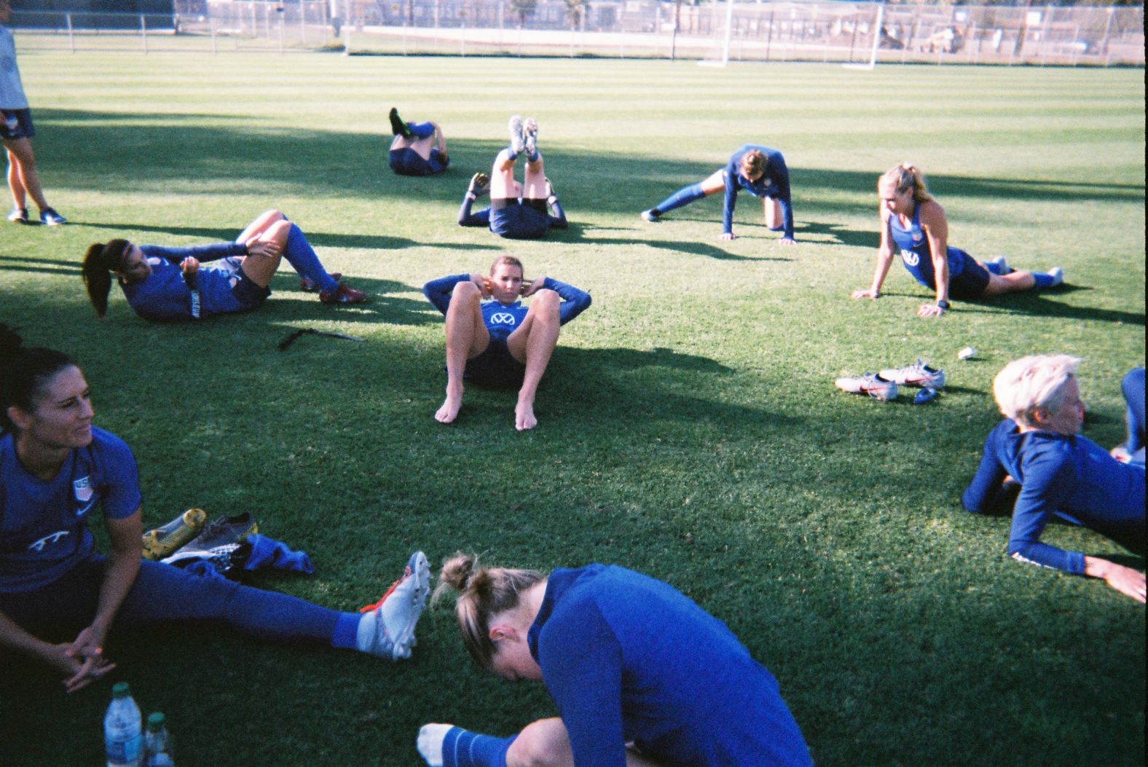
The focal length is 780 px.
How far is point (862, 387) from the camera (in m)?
4.61
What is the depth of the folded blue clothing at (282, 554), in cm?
305.1
